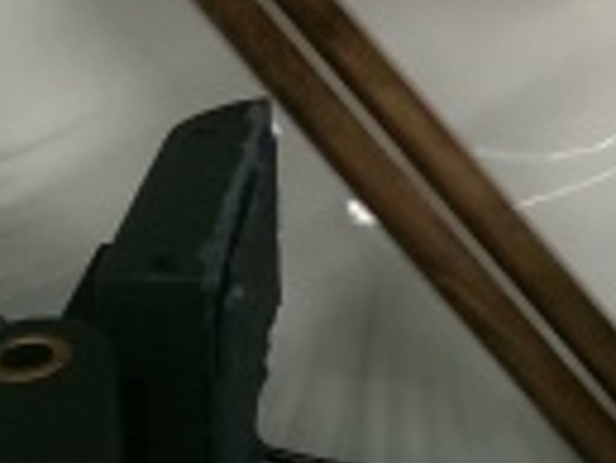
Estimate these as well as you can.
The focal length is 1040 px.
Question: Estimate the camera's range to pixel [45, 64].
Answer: About 14.6 cm.

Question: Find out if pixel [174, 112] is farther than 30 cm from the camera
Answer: no

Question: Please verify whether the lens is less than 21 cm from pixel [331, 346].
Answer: yes

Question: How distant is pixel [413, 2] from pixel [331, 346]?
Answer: roughly 5.4 cm

